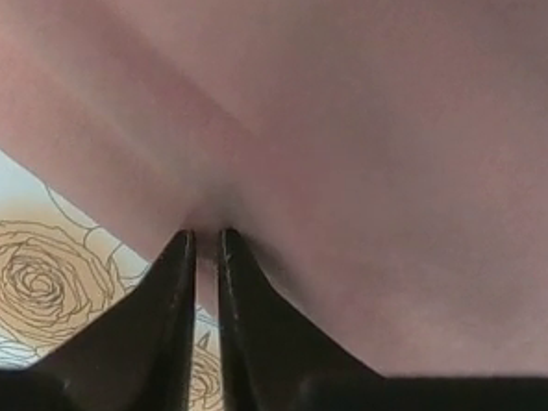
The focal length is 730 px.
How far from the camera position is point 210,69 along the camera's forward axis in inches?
5.03

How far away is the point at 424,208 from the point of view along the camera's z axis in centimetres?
13.9

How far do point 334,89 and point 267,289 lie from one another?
0.124 feet

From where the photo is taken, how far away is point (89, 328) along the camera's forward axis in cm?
9.3

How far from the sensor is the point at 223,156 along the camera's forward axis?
0.453 ft

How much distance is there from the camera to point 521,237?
13.9 cm

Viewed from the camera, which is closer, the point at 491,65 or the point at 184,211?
the point at 491,65

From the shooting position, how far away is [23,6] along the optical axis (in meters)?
0.125

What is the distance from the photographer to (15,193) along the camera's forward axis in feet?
0.508

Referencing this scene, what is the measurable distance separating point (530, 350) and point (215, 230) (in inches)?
2.69

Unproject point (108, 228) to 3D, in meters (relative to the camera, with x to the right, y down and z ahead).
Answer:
(-0.036, 0.005, 0.155)

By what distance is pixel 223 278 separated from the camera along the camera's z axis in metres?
0.115

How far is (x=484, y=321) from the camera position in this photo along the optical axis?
152 mm

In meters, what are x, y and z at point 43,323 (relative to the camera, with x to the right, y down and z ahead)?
(-0.057, 0.029, 0.177)

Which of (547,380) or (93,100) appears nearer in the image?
(547,380)

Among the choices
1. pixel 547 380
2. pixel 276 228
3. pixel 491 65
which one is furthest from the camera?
pixel 276 228

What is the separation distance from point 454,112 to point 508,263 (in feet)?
0.113

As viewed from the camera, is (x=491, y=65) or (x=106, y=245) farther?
(x=106, y=245)

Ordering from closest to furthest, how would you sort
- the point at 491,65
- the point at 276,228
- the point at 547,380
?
the point at 547,380 → the point at 491,65 → the point at 276,228

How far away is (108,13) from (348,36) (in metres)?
0.042

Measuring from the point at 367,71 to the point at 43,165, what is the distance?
0.229 ft

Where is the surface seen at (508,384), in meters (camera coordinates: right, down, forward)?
(0.011, 0.008, 0.035)

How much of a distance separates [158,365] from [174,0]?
65 mm
